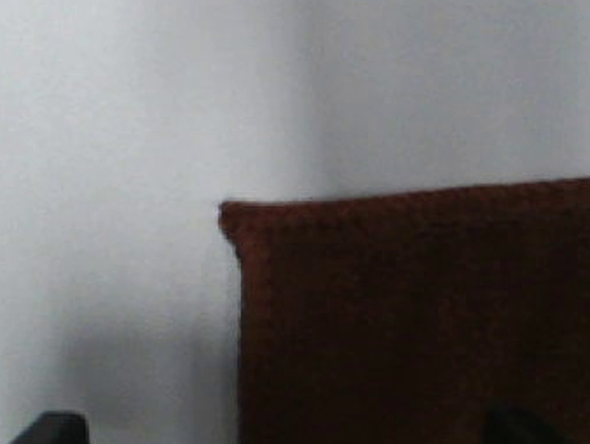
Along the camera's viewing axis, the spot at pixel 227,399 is 14 cm out.
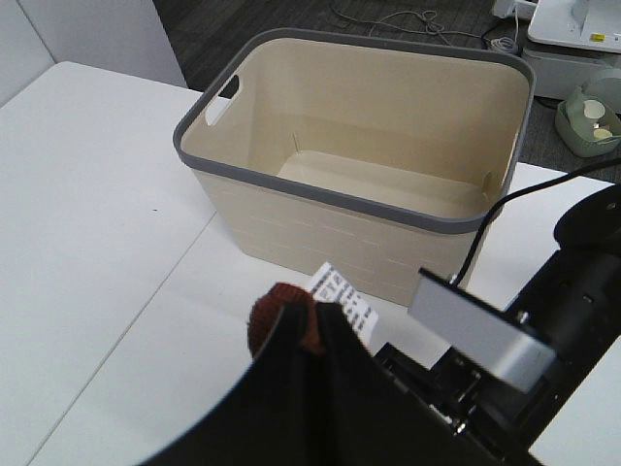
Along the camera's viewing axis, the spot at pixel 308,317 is 11 cm out.
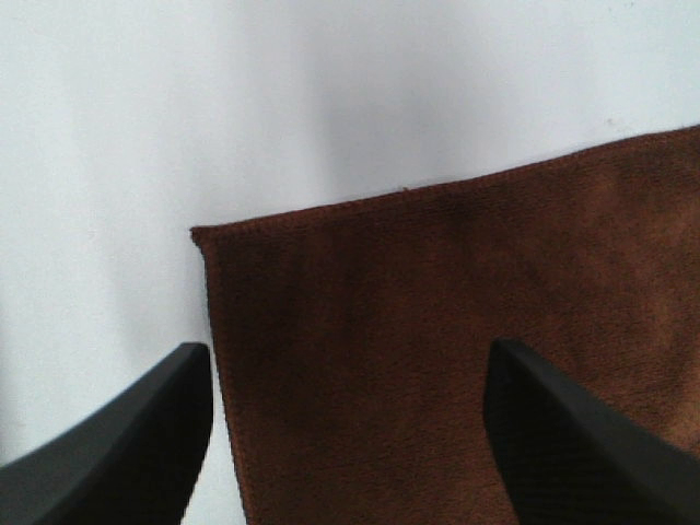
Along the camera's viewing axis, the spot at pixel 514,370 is 10 cm out.
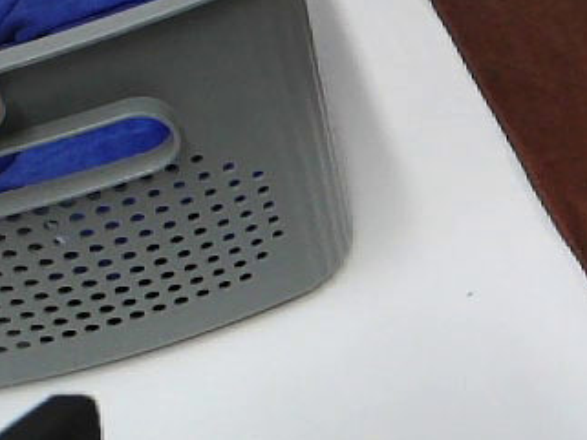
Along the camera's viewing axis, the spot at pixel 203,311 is 43 cm out.
